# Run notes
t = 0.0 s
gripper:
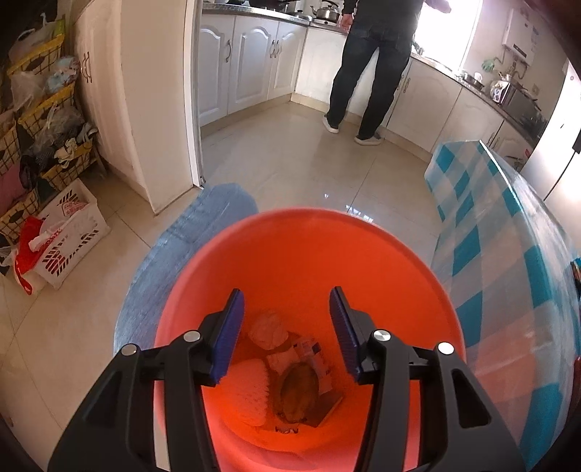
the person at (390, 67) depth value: 91.8 cm
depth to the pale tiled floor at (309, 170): 107.6 cm
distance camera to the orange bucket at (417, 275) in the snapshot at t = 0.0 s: 15.0 cm
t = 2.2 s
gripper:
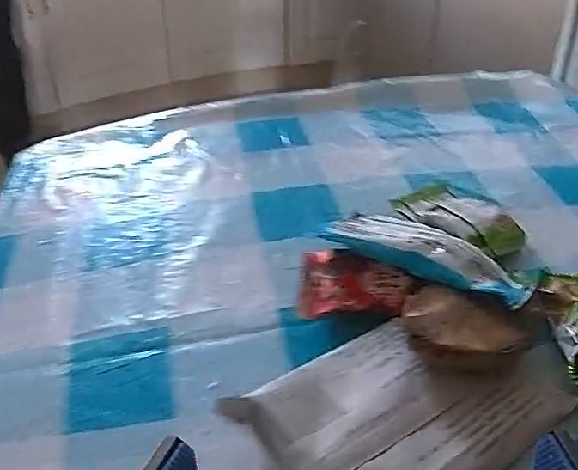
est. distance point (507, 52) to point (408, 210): 65.6 cm
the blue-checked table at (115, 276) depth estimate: 30.0 cm
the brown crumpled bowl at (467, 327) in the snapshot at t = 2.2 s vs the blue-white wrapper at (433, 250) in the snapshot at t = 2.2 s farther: the blue-white wrapper
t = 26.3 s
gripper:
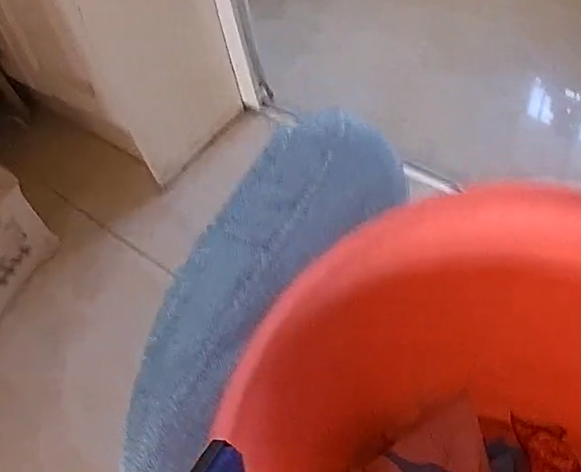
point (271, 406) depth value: 17.2 cm
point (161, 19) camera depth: 75.7 cm
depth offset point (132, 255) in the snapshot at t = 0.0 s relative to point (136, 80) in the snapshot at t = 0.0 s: 24.9 cm
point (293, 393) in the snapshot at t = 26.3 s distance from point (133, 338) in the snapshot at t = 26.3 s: 64.7 cm
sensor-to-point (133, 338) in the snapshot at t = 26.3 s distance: 77.7 cm
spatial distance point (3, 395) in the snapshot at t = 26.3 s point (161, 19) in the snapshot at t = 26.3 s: 60.5 cm
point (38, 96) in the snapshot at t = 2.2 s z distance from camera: 162.2 cm
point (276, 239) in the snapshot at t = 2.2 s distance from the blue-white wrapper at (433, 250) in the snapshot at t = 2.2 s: 10.5 cm
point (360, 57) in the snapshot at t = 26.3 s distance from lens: 102.9 cm
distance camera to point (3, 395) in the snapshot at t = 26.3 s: 77.0 cm
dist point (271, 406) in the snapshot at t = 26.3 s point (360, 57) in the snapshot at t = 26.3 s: 95.6 cm
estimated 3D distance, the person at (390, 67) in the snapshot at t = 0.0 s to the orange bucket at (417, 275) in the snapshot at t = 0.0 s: 138.1 cm
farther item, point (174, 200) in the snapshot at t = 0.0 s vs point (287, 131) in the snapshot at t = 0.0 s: point (287, 131) in the snapshot at t = 0.0 s
